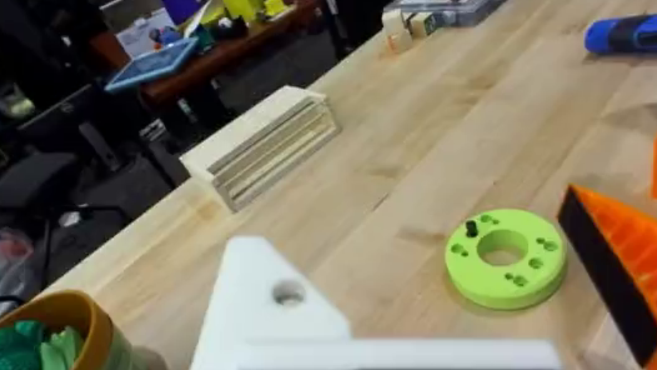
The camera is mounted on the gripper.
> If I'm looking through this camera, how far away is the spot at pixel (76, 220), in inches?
Somewhere near 106.5 inches.
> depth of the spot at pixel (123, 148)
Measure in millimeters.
About 3210 millimeters.
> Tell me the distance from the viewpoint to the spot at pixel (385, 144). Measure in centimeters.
Maybe 54.7 centimeters.
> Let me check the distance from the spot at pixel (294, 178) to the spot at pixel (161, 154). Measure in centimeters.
About 262.8 centimeters.
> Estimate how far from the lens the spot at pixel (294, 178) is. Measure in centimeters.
56.4 centimeters, roughly.
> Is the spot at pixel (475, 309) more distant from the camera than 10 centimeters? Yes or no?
Yes
